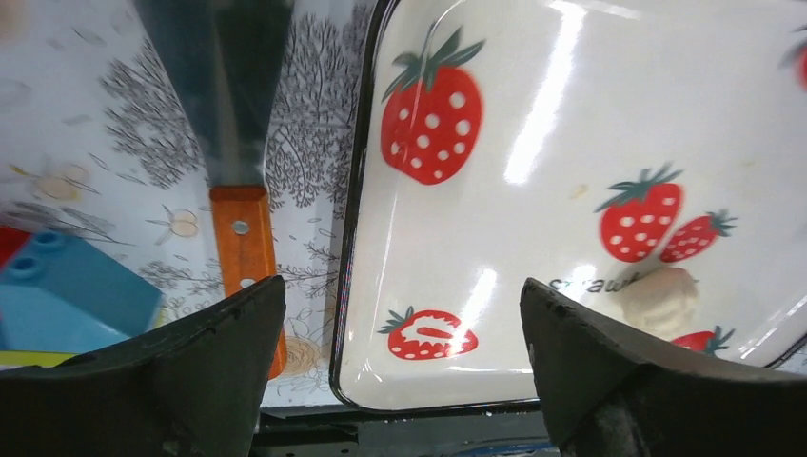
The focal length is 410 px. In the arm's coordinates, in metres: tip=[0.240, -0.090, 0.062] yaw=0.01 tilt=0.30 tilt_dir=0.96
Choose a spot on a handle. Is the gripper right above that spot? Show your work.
Handle: pixel (239, 202)
Where the gripper would land: (382, 212)
Error right in the picture: about -0.058 m
Error up in the picture: about 0.016 m
Picture right, in the arm's axes = (cos(yaw), sin(yaw)) = (cos(0.01), sin(0.01)) = (1.000, 0.010)
Picture up, in the arm's axes = (-sin(yaw), cos(yaw)) = (-0.010, 1.000)
Move = error right * picture right + error up * picture up = -0.058 * (1.000, 0.010) + 0.016 * (-0.010, 1.000) = (-0.058, 0.015) m
Goal = tip + move = (0.240, -0.090) + (-0.058, 0.015) = (0.182, -0.075) m
Distance to move = sqrt((-0.058)^2 + 0.015^2) = 0.060 m
Lined up (within 0.02 m)? 0.060 >= 0.02, so no
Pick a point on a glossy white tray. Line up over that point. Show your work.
Glossy white tray: pixel (583, 161)
Where the gripper would land: (382, 212)
Error right in the picture: about 0.095 m
Error up in the picture: about 0.018 m
Picture right, in the arm's axes = (cos(yaw), sin(yaw)) = (cos(0.01), sin(0.01)) = (1.000, 0.010)
Picture up, in the arm's axes = (-sin(yaw), cos(yaw)) = (-0.010, 1.000)
Move = error right * picture right + error up * picture up = 0.095 * (1.000, 0.010) + 0.018 * (-0.010, 1.000) = (0.095, 0.019) m
Goal = tip + move = (0.240, -0.090) + (0.095, 0.019) = (0.335, -0.071) m
Distance to move = sqrt(0.095^2 + 0.019^2) = 0.097 m
Lined up to begin with (within 0.02 m)? 0.097 >= 0.02, so no
